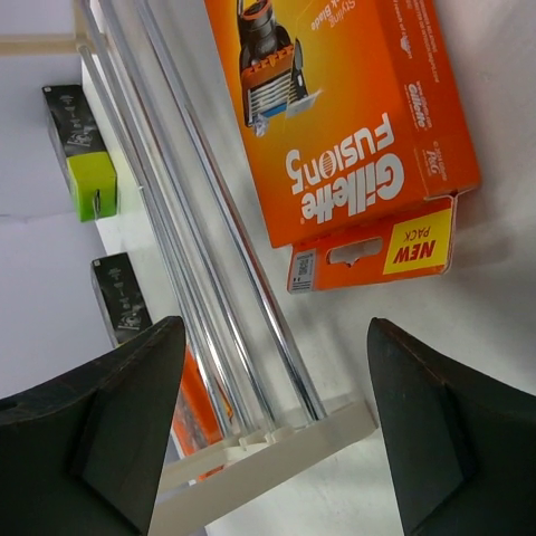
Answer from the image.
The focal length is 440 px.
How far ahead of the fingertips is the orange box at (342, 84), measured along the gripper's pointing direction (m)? 0.055
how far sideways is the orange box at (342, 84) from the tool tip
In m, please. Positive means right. 0.024
